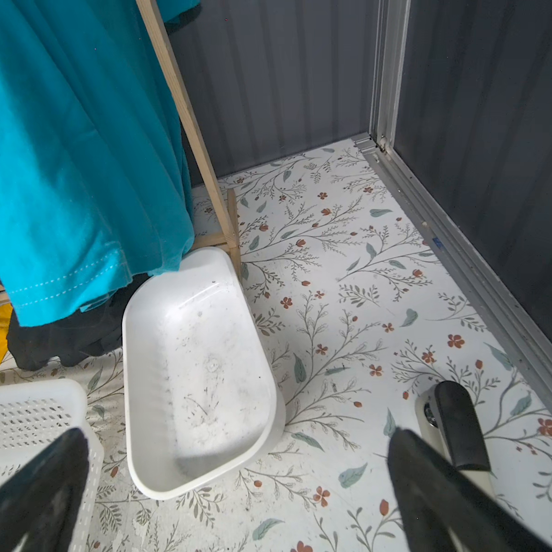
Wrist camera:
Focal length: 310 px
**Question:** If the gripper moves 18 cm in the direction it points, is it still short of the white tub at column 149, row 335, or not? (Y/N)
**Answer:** Y

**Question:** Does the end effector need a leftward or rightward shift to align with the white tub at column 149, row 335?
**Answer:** Left

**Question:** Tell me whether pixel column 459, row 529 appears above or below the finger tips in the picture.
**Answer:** Below

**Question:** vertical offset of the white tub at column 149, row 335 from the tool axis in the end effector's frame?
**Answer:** 18.7 cm down

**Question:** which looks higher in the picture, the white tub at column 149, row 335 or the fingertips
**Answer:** The white tub at column 149, row 335

